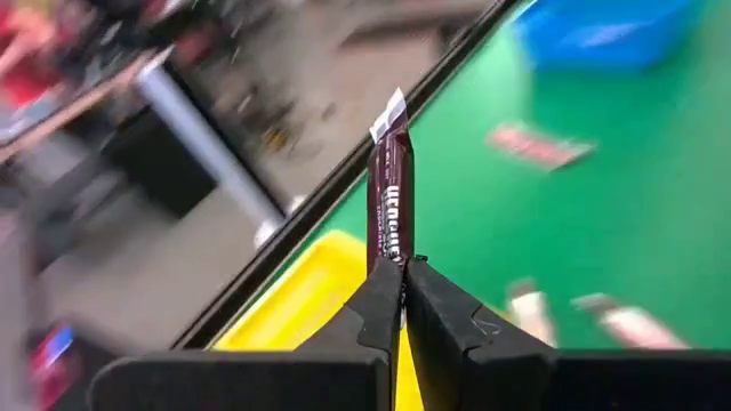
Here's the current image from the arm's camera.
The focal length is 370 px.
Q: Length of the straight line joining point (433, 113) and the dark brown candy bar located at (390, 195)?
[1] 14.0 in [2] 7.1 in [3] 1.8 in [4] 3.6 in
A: [1] 14.0 in
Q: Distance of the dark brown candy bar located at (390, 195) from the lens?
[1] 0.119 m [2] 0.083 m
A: [1] 0.119 m
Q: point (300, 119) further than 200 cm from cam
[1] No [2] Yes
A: [2] Yes
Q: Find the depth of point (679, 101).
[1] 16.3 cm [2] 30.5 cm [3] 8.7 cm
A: [2] 30.5 cm
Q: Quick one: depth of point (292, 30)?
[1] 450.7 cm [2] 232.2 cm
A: [1] 450.7 cm
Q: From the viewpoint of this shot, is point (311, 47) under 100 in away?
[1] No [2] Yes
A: [1] No
